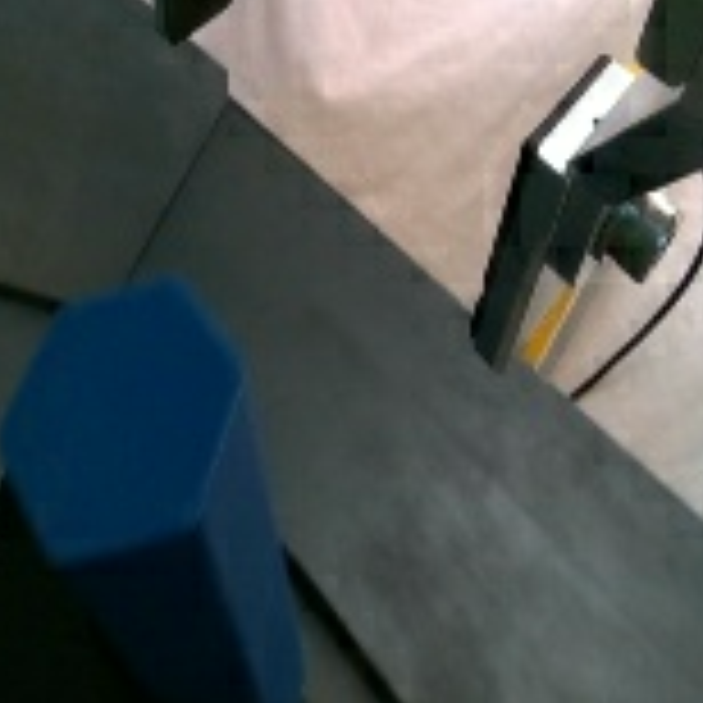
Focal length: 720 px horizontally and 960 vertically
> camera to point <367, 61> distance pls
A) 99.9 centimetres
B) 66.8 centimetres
B
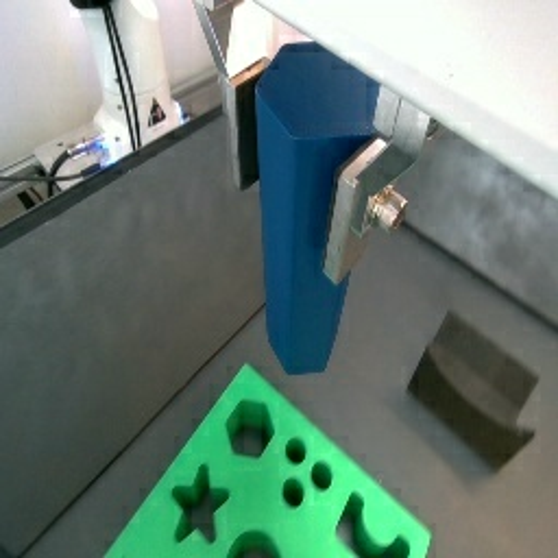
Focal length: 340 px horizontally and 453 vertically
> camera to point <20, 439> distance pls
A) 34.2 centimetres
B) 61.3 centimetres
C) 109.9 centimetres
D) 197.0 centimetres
A
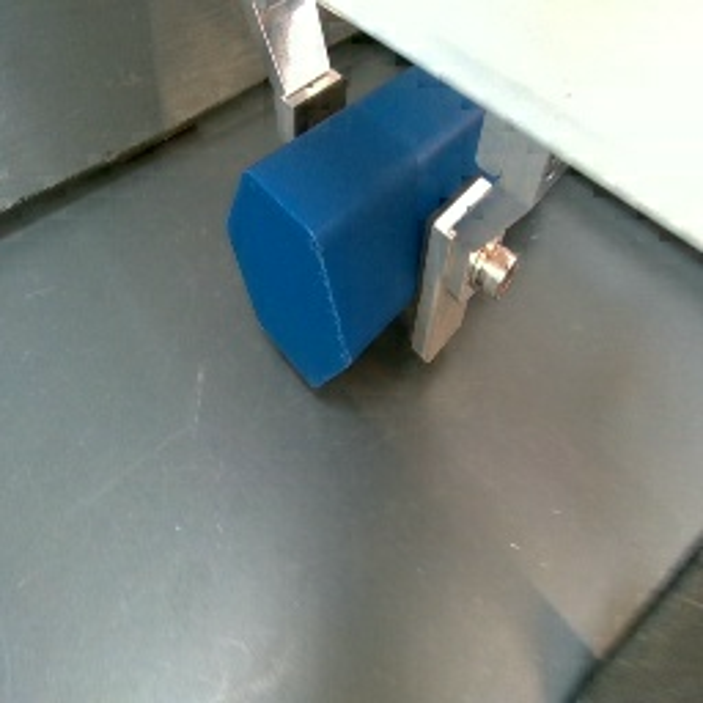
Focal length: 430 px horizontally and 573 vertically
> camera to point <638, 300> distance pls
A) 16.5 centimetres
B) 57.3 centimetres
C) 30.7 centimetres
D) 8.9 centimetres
A
